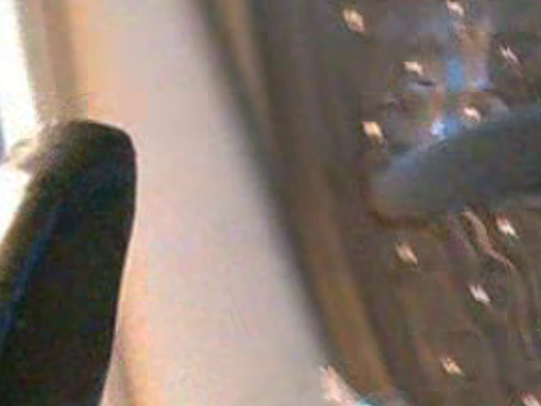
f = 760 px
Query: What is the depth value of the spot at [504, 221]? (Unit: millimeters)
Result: The z-distance from the camera to the spot at [504, 221] is 342 millimeters.
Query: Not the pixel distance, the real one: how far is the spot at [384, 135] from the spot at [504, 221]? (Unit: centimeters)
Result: As the crow flies, the spot at [384, 135] to the spot at [504, 221] is 7 centimeters.
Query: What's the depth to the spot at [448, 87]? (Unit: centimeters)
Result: The spot at [448, 87] lies at roughly 36 centimeters from the camera.
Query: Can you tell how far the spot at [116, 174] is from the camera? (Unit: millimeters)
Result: The range from the camera to the spot at [116, 174] is 88 millimeters.
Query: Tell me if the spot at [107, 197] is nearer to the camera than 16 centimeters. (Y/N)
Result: Y
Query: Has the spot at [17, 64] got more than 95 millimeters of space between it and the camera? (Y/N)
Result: Y
